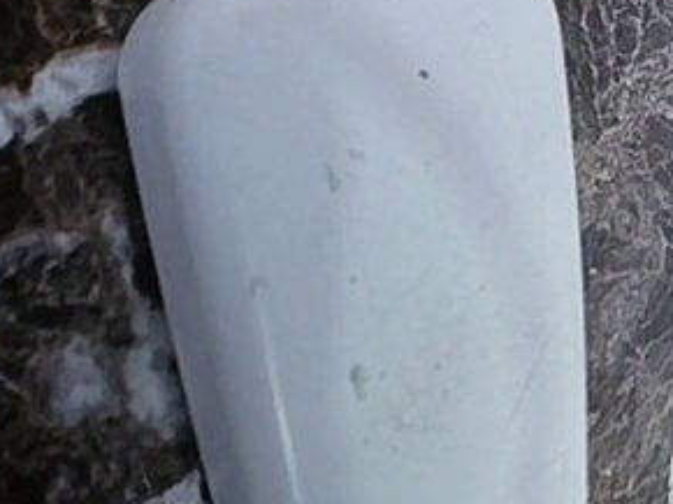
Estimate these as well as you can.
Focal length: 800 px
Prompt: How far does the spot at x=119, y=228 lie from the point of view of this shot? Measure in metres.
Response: 0.081 metres

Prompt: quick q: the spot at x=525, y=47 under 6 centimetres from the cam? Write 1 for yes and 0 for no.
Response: 0

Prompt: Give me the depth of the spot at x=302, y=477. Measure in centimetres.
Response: 7.5 centimetres

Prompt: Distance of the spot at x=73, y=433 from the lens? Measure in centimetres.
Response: 7.9 centimetres

